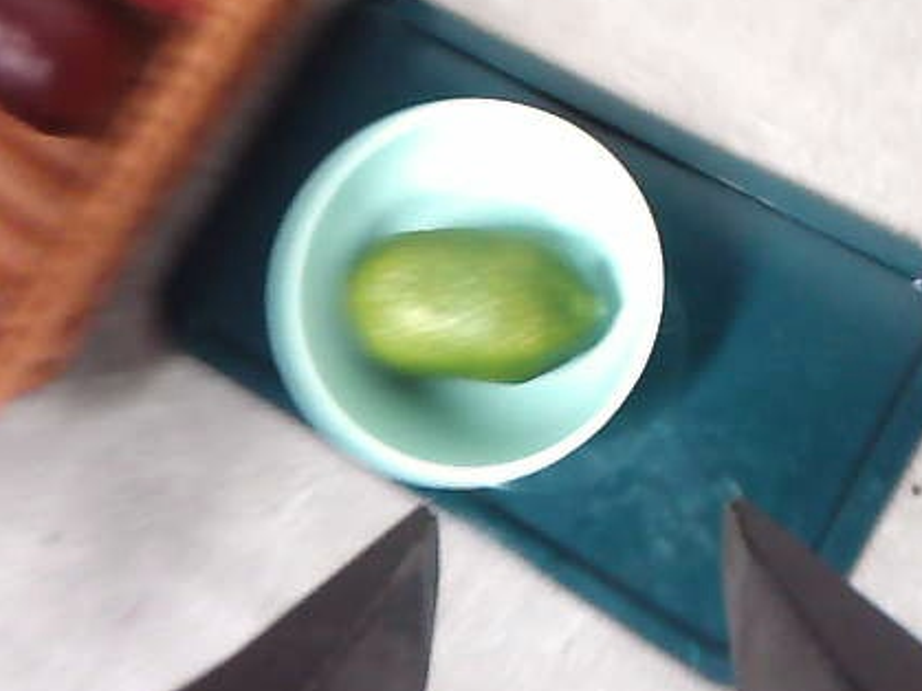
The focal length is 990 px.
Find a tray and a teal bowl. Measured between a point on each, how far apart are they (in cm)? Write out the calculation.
Tray: at (815, 335), depth ≈ 34.2 cm
Teal bowl: at (449, 163), depth ≈ 33.3 cm
Gap in the image plane ≈ 13.8 cm
Depth gap = 34.2 − 33.3 = 0.9 cm
Total distance = √(gap in the image plane² + depth gap²) = √(13.8² + 0.9²) = 13.8 cm
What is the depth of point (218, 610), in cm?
35.6
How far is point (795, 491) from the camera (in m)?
0.332
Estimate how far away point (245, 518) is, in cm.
36.2
